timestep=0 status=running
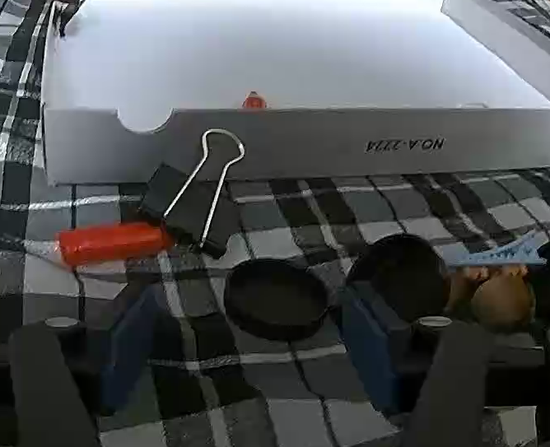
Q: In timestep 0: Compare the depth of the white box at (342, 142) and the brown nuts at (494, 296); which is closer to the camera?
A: the brown nuts
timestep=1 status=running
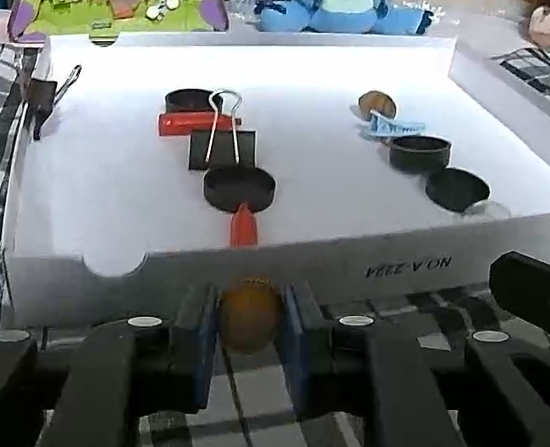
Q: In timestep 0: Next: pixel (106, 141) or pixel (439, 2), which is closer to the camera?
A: pixel (106, 141)
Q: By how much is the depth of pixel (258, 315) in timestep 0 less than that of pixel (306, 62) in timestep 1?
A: 23.4 cm
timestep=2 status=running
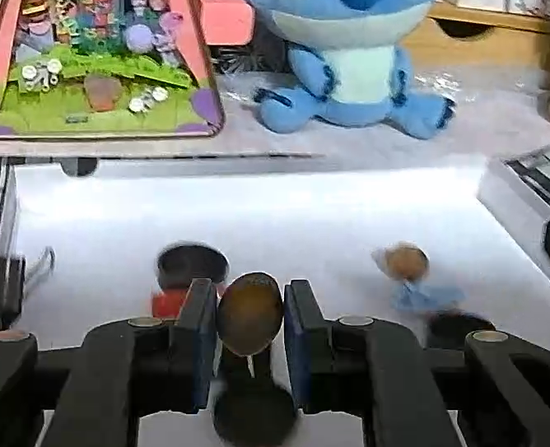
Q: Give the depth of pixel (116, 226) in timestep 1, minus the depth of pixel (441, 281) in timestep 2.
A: -6.5 cm
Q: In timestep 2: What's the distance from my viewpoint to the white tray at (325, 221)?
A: 35.0 cm
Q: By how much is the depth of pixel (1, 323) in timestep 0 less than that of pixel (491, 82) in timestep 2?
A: 41.5 cm
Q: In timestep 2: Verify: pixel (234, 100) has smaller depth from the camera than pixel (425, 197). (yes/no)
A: no
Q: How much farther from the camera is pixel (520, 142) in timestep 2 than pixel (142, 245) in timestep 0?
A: 31.1 cm
